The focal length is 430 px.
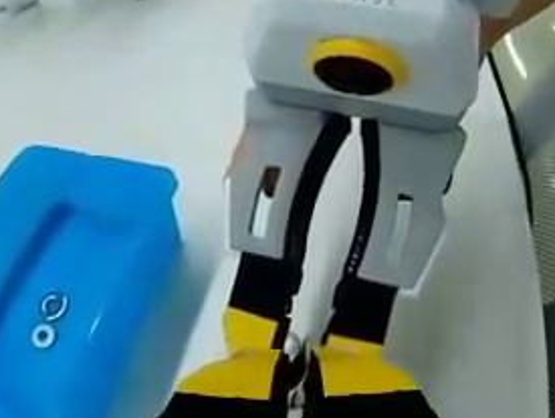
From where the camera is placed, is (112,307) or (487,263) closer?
(112,307)

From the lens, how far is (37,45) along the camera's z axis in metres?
0.483

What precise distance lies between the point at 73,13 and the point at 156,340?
0.552 m

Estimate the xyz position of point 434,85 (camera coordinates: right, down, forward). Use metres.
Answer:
(0.046, -0.035, 0.114)

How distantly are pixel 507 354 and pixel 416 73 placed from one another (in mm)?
182

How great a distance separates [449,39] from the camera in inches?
3.85

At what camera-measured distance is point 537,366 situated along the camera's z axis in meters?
0.199

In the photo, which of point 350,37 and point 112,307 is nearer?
point 350,37

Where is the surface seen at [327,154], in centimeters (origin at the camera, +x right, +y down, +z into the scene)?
(2.0, -2.1, 16.7)

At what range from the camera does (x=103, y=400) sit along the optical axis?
0.622ft

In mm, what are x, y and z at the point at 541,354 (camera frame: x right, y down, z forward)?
(151, 89, 204)

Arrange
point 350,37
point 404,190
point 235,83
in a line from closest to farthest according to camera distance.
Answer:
point 350,37, point 404,190, point 235,83

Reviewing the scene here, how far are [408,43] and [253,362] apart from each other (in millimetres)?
92

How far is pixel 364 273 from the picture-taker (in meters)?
0.150

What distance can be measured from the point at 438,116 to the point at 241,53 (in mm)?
346

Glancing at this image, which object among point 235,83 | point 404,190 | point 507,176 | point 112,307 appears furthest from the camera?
point 235,83

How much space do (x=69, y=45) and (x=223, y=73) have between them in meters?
0.235

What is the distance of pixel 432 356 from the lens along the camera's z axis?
0.697 ft

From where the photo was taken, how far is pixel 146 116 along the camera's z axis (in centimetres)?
36.3

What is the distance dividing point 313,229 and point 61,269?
0.550ft

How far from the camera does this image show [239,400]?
8.8cm

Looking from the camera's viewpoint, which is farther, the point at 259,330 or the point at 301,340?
the point at 301,340

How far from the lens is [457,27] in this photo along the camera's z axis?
0.098 meters
